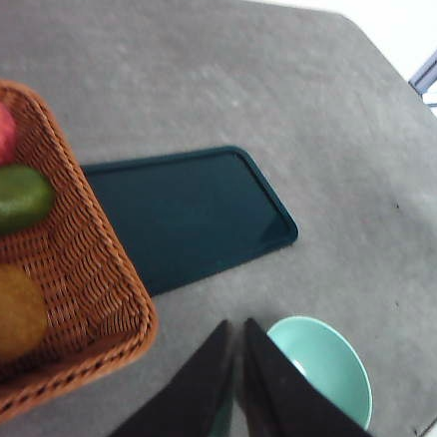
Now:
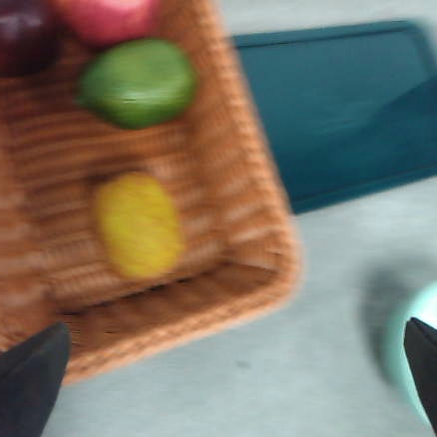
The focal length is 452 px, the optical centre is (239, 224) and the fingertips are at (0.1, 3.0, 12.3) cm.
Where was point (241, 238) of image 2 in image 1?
[105, 313]
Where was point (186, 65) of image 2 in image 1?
[45, 180]
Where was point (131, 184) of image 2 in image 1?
out of view
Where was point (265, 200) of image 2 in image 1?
[121, 272]
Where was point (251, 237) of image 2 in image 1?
[113, 309]
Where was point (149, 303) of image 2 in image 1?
[20, 380]
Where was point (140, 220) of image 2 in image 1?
[5, 298]
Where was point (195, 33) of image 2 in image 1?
[53, 157]
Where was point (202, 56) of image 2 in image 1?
[59, 173]
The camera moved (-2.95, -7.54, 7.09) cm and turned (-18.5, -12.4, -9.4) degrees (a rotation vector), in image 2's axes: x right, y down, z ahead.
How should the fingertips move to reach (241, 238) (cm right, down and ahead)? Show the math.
In image 1: (105, 313)
Lens distortion: small
With the camera's turn undone = (105, 313) rotated by (18.5, 12.4, 9.4) degrees = (207, 151)
Parallax in y = 151 − 238 = -87 px
Pixels from centre = 151 − 224 = -73 px
Depth = (focal length × move down − pixels from centre × move ahead) ÷ parallax = (452 × (-7.54) − (-73) × 7.09) ÷ (-87) = (-3408.08 − (-517.57)) ÷ (-87) = -2890.51 ÷ (-87) = 33.2 cm
Right of the camera = (x − centre x) × depth ÷ focal length = (241 − 239) × 33.2 ÷ 452 = 0.1 cm
Down from the camera = (y − centre y) × depth ÷ focal length = (238 − 224) × 33.2 ÷ 452 = 1.0 cm
From the fingertips = (right, down, depth) − fingertips = (0.1, 1.0, 33.2) − (0.1, 3.0, 12.3) = (0.0, -2.0, 20.9) cm
Would the fingertips close on that exact spot? no
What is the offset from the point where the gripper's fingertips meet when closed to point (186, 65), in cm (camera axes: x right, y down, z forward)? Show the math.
In image 1: (45, 180)
Lens distortion: small
With the camera's turn undone = (45, 180) rotated by (18.5, 12.4, 9.4) degrees = (162, 5)
Parallax in y = 5 − 65 = -60 px
Pixels from centre = 5 − 224 = -219 px
Depth = (focal length × move down − pixels from centre × move ahead) ÷ parallax = (452 × (-7.54) − (-219) × 7.09) ÷ (-60) = (-3408.08 − (-1552.71)) ÷ (-60) = -1855.37 ÷ (-60) = 30.9 cm
Right of the camera = (x − centre x) × depth ÷ focal length = (186 − 239) × 30.9 ÷ 452 = -3.6 cm
Down from the camera = (y − centre y) × depth ÷ focal length = (65 − 224) × 30.9 ÷ 452 = -10.9 cm
From the fingertips = (right, down, depth) − fingertips = (-3.6, -10.9, 30.9) − (0.1, 3.0, 12.3) = (-3.7, -13.9, 18.6) cm
Would the fingertips close on that exact spot? no
